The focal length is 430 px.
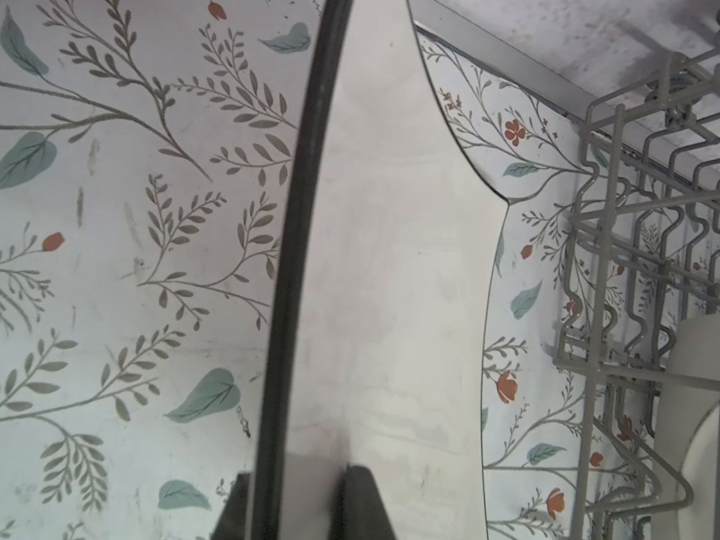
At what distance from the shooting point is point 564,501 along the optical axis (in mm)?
287

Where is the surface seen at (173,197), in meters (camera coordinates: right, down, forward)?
(-0.083, -0.030, 0.180)

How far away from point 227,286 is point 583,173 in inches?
9.73

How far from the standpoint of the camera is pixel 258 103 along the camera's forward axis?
20.0 cm

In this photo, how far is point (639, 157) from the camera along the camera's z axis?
330 mm

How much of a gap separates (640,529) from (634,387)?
3.32 inches

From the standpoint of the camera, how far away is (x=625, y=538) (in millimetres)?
311

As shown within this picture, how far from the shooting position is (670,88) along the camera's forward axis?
0.304 m

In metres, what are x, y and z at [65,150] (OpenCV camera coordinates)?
(-0.120, -0.046, 0.160)

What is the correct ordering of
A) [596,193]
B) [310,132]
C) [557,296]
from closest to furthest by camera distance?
[310,132]
[557,296]
[596,193]

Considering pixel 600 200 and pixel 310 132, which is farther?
pixel 600 200

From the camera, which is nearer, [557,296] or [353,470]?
[353,470]

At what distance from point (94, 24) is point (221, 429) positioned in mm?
173

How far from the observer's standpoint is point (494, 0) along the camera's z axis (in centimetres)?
28.2

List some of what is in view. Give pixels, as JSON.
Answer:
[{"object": "large white square plate", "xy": [387, 268]}]

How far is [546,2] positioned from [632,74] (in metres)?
0.096

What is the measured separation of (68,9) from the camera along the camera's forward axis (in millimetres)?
161

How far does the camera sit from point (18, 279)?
151 millimetres
